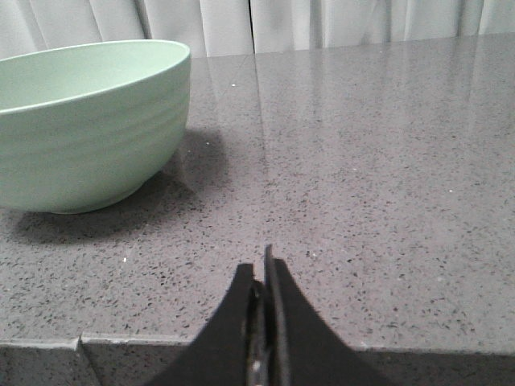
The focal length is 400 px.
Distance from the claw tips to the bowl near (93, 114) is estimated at 6.2 inches.
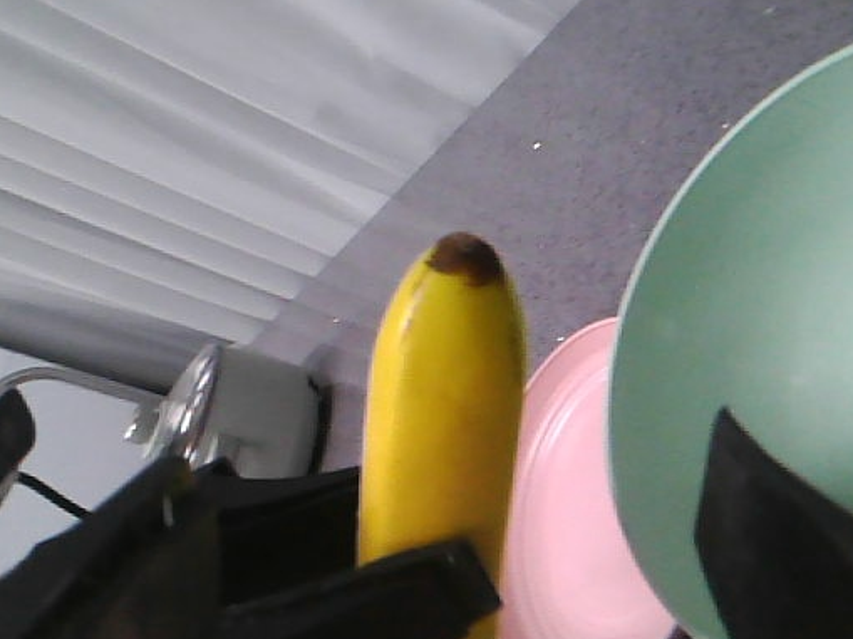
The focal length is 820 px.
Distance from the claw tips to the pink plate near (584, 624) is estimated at 13.8 inches.
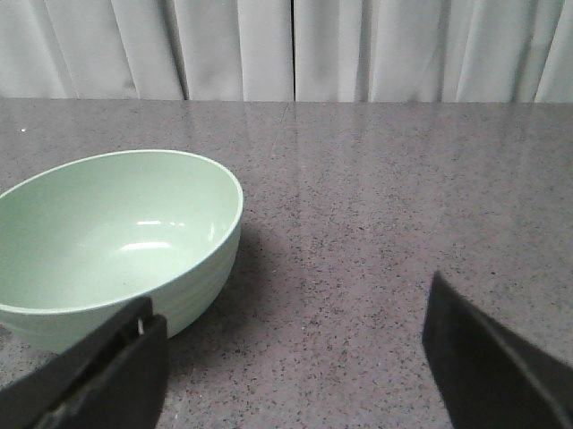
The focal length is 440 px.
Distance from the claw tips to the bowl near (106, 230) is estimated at 13.4 inches.
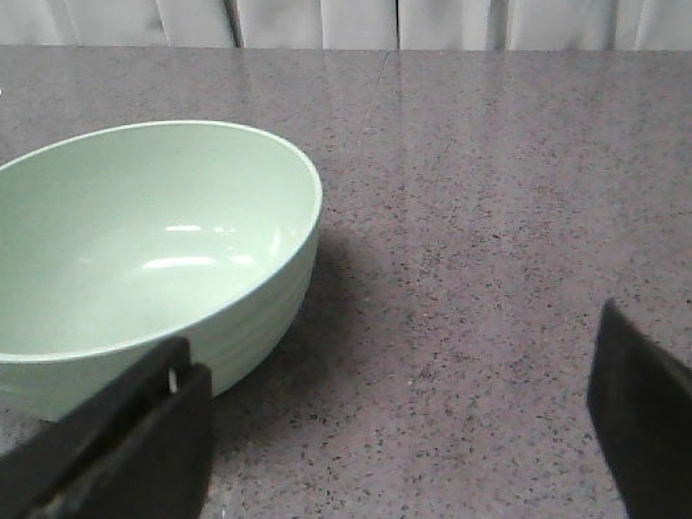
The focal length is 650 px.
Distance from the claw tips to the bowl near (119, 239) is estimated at 13.4 inches.
